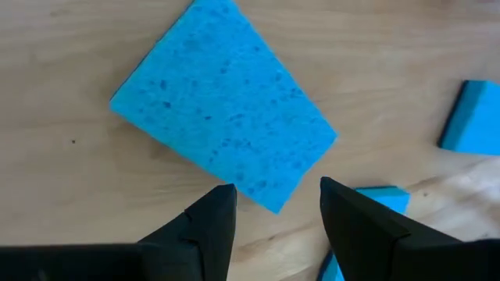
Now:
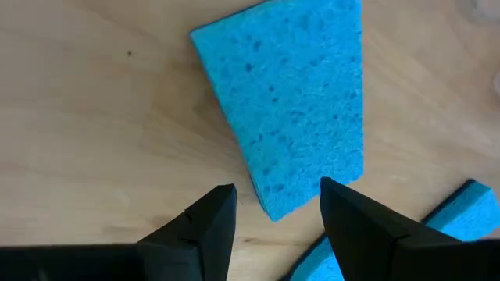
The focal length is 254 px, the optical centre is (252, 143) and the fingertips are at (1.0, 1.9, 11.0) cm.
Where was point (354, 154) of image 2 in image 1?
[316, 122]
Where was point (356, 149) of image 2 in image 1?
[315, 117]
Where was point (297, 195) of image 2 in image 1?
[284, 182]
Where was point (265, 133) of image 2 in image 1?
[217, 147]
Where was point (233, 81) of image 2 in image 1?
[160, 122]
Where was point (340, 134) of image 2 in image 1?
[289, 113]
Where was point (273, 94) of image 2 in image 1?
[204, 114]
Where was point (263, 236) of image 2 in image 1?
[281, 230]
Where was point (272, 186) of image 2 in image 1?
[254, 186]
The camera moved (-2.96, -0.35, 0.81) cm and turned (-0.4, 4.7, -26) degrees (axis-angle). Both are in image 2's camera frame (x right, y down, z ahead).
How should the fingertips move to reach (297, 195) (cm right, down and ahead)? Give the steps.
Match in image 1: (284, 182)
Lens distortion: small
Without the rotation = (284, 182) rotated by (0.4, -4.7, 26) degrees = (244, 185)
Parallax in x = 244 - 297 = -53 px
Pixels from centre = 244 - 252 = -8 px
Depth = (focal length × move right - pixels from centre × move ahead) / parallax = (254 × (-2.96) - (-8) × 0.81) / (-53) = (-751.84 - (-6.48)) / (-53) = -745.36 / (-53) = 14.1 cm
Right of the camera = (x - centre x) × depth / focal length = (297 - 252) × 14.1 / 254 = 2.5 cm
Down from the camera = (y - centre y) × depth / focal length = (195 - 143) × 14.1 / 254 = 2.9 cm
From the fingertips = (right, down, depth) - fingertips = (2.5, 2.9, 14.1) - (1.0, 1.9, 11.0) = (1.5, 1.0, 3.1) cm
Between the fingers? no
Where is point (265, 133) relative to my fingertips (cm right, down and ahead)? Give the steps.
Match in image 1: (217, 147)
Lens distortion: small
Without the rotation = (217, 147) rotated by (0.4, -4.7, 26) degrees = (198, 125)
Parallax in x = 198 - 265 = -67 px
Pixels from centre = 198 - 252 = -54 px
Depth = (focal length × move right - pixels from centre × move ahead) / parallax = (254 × (-2.96) - (-54) × 0.81) / (-67) = (-751.84 - (-43.74)) / (-67) = -708.1 / (-67) = 10.6 cm
Right of the camera = (x - centre x) × depth / focal length = (265 - 252) × 10.6 / 254 = 0.5 cm
Down from the camera = (y - centre y) × depth / focal length = (133 - 143) × 10.6 / 254 = -0.4 cm
From the fingertips = (right, down, depth) - fingertips = (0.5, -0.4, 10.6) - (1.0, 1.9, 11.0) = (-0.5, -2.3, -0.4) cm
Between the fingers? no
